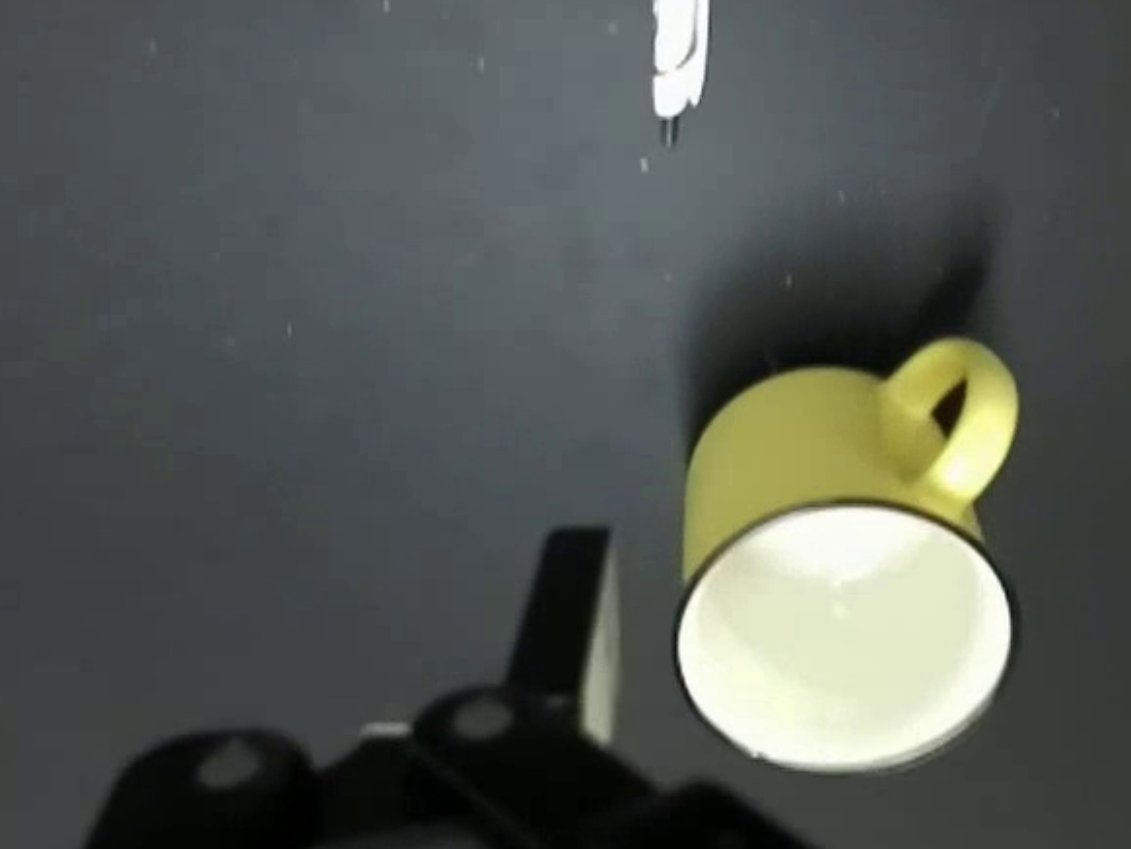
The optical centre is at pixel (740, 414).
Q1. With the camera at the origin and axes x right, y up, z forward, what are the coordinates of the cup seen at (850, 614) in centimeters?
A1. (3.0, -5.4, 38.7)

